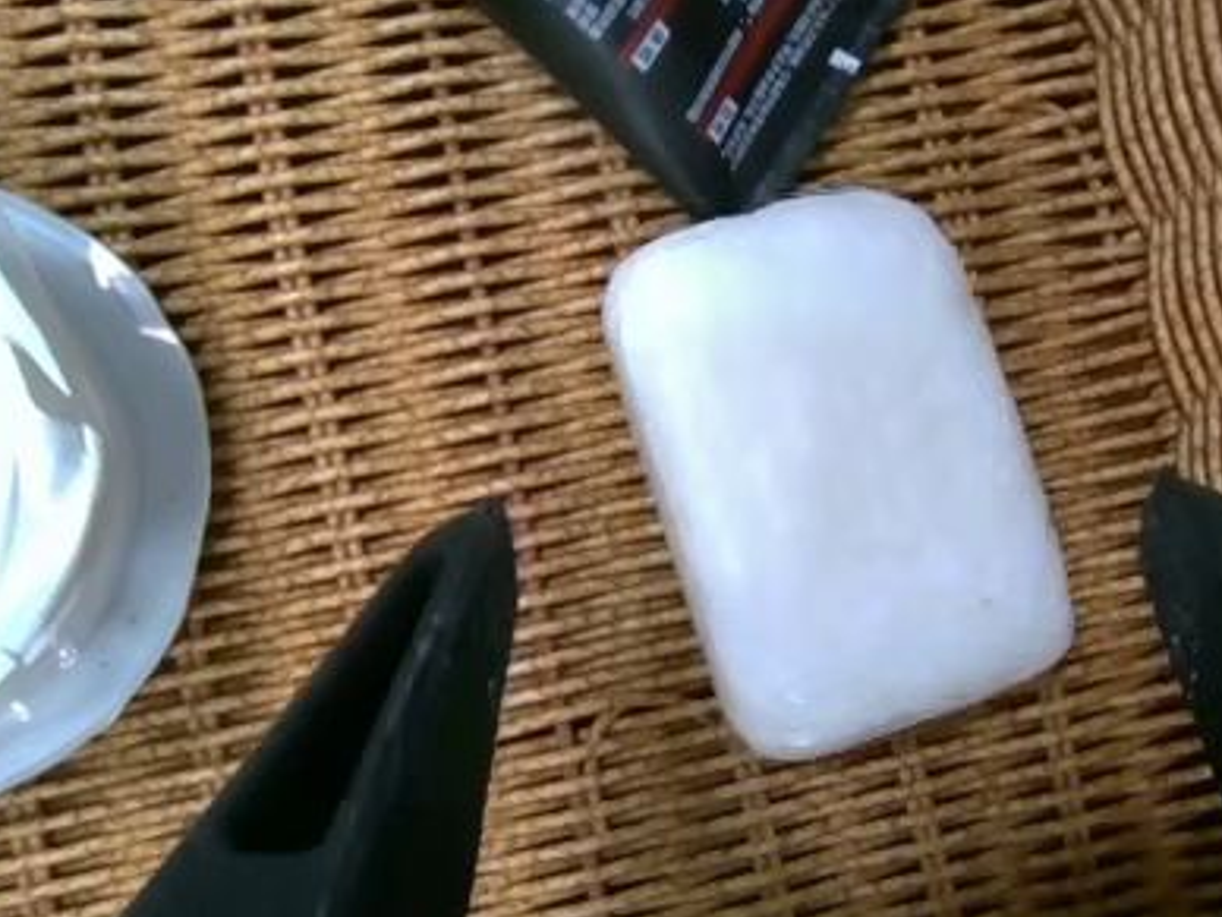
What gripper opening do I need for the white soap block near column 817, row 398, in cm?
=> 5.8 cm
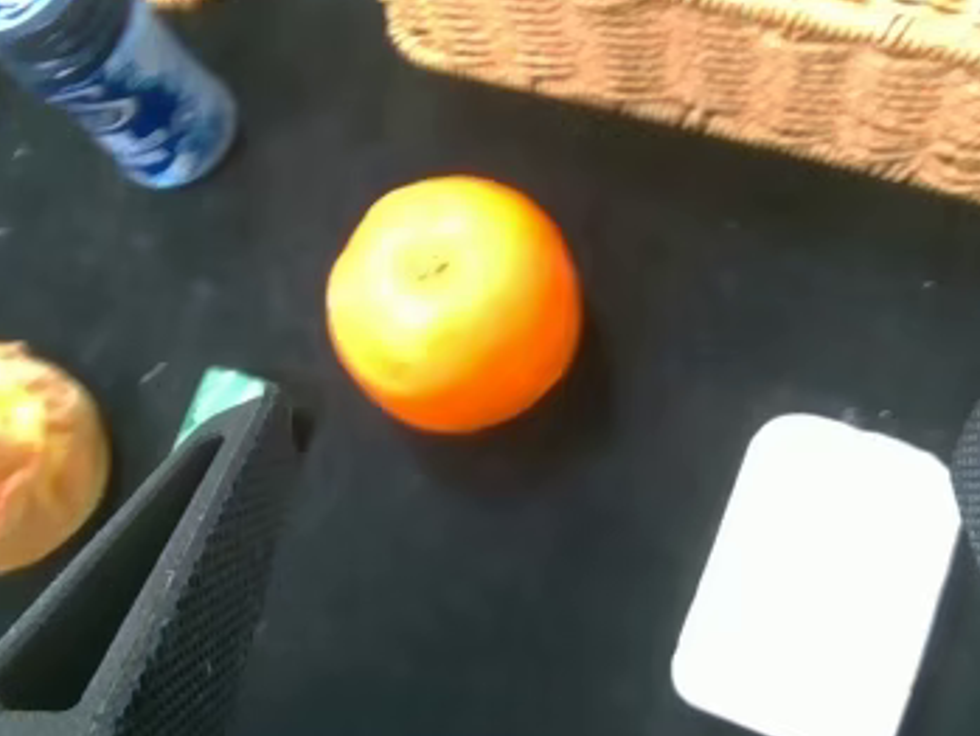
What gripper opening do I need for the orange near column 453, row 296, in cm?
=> 7.3 cm
